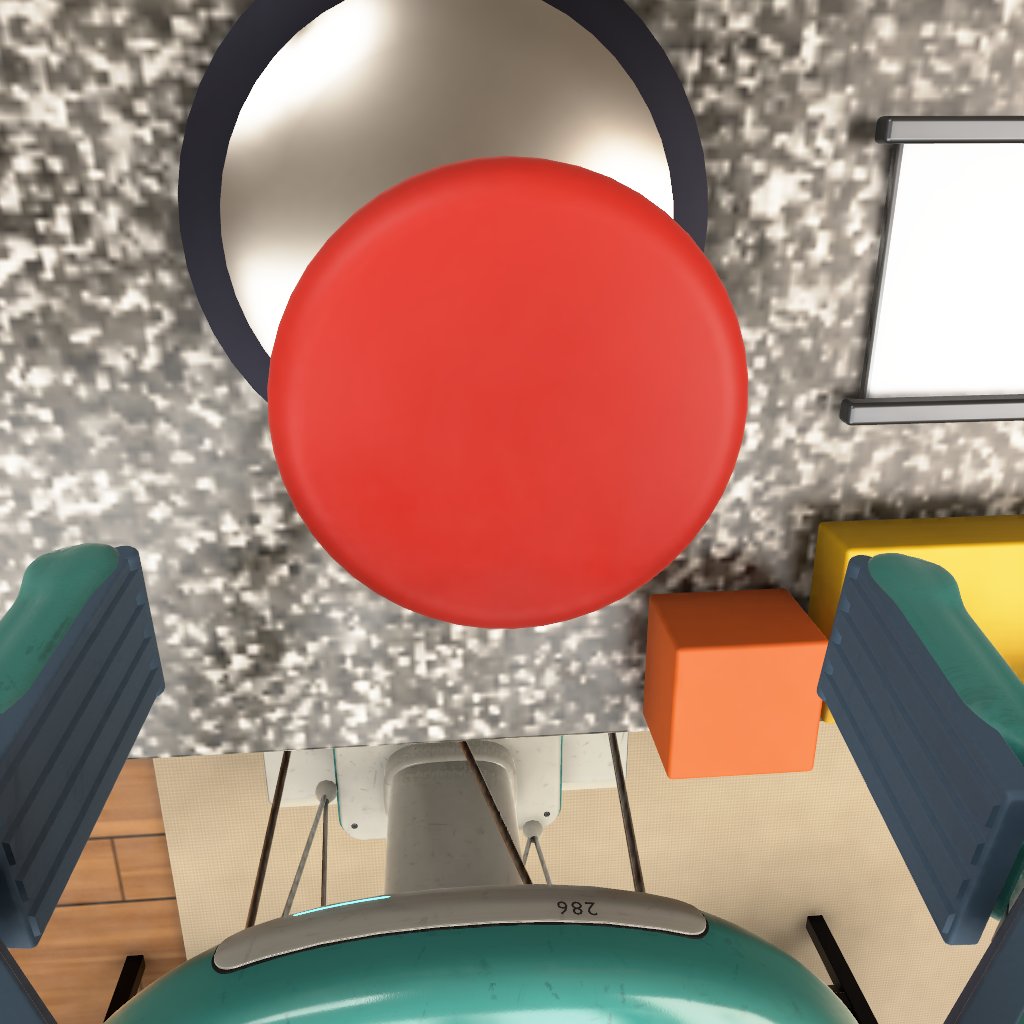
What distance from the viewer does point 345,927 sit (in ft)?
1.672

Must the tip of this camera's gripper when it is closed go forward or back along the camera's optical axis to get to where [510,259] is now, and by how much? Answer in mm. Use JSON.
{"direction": "back", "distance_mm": 43}

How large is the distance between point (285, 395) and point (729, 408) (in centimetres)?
4.6

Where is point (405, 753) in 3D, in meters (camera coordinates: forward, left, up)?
(1.204, 0.136, -0.307)

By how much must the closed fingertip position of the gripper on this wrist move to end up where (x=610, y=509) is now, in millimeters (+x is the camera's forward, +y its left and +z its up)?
(-32, -13, 15)

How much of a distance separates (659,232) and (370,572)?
47mm

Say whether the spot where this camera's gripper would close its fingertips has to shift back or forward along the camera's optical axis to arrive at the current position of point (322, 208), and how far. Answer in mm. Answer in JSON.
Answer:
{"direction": "forward", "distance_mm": 154}

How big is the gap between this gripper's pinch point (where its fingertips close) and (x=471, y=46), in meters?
0.208

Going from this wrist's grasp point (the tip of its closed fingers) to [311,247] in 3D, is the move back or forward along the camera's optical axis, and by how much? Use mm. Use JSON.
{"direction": "forward", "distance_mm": 158}

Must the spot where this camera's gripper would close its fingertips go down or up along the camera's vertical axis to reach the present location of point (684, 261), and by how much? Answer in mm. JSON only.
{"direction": "up", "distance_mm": 40}

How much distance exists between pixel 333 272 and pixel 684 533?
4.7cm

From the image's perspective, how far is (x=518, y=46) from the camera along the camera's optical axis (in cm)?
28.0

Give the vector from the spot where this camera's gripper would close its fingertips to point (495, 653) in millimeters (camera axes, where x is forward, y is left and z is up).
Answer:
(267, 5, -45)

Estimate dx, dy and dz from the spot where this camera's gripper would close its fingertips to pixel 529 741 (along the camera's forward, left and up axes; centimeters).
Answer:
(109.6, -2.5, -28.4)

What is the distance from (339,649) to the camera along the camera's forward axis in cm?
39.5

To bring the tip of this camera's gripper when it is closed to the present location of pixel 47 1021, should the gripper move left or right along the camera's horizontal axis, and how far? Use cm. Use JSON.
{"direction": "left", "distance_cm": 3.3}

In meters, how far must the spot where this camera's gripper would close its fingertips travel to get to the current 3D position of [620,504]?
0.038

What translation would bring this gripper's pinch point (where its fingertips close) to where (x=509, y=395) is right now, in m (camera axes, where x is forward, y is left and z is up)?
(-0.038, -0.002, 0.027)

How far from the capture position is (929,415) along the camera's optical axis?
364 millimetres

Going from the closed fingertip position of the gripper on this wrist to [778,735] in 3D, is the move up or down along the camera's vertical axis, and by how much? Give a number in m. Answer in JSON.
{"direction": "down", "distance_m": 0.073}
